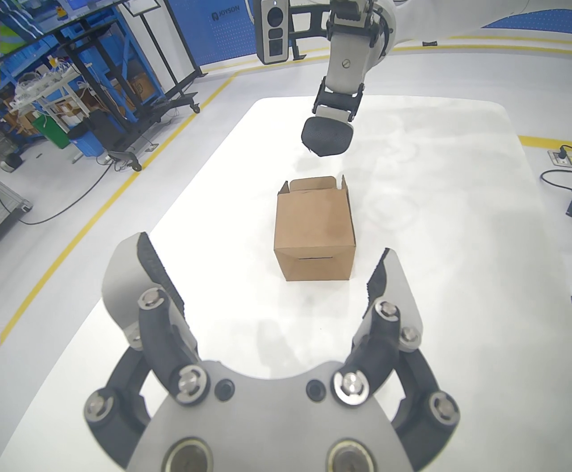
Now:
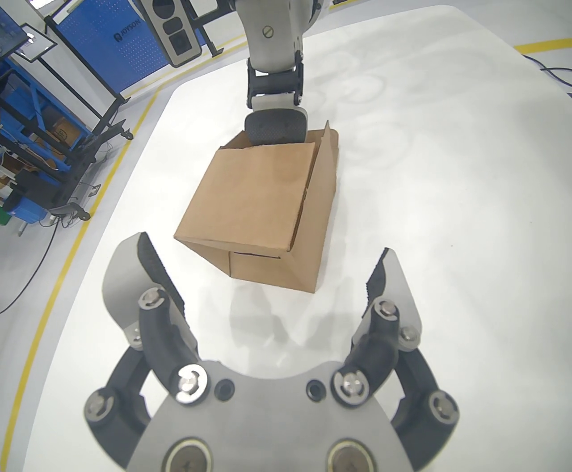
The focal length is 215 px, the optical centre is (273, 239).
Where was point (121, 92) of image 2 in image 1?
[201, 66]
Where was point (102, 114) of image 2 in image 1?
[178, 81]
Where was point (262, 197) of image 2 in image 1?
[297, 217]
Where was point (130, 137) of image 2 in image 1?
[197, 111]
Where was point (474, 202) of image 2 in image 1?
[431, 263]
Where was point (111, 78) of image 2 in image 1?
[196, 51]
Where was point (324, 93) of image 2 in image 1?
[368, 148]
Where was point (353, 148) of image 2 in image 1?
[370, 199]
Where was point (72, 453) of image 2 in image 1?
[118, 332]
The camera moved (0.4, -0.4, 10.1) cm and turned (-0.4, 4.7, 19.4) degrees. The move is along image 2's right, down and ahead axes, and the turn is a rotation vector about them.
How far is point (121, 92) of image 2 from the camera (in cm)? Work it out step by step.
In image 1: (201, 66)
Lens distortion: too large to triangulate
Estimated depth ≈ 282.3 cm
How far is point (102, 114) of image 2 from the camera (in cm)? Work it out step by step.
In image 1: (178, 81)
Lens distortion: too large to triangulate
Estimated depth ≈ 258.5 cm
